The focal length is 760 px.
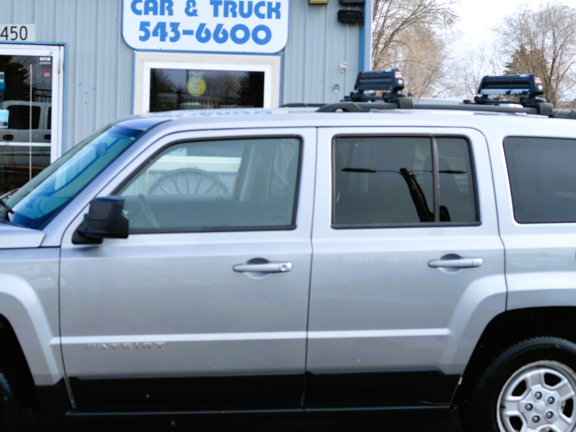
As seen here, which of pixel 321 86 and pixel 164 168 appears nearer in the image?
pixel 164 168

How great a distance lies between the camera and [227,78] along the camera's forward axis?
32.6ft

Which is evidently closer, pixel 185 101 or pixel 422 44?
pixel 185 101

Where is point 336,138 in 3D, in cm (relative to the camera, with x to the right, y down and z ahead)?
(23, -37, 363)

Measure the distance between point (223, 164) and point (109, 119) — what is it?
6510 mm

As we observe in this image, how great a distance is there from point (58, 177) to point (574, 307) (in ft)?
8.67

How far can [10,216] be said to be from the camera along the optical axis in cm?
361

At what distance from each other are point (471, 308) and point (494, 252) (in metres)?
0.28

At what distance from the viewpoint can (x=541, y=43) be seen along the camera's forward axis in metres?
69.0

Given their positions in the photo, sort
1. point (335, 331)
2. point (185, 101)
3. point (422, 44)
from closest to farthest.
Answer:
point (335, 331)
point (185, 101)
point (422, 44)

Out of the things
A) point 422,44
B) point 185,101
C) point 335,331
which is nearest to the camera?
point 335,331

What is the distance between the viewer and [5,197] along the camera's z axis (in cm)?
415

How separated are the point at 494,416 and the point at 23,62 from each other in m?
7.90

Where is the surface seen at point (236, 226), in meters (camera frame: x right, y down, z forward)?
(-0.24, 0.05, 3.48)

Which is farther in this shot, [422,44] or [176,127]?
[422,44]

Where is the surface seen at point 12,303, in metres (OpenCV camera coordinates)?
(-1.19, 0.38, 3.22)

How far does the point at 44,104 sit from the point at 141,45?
1.49 meters

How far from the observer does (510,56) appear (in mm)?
68838

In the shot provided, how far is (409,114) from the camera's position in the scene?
12.6 feet

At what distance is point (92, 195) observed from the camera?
11.0 ft

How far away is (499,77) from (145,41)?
6.09 m

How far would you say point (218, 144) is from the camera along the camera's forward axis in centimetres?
358

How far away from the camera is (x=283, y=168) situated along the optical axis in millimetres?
3576
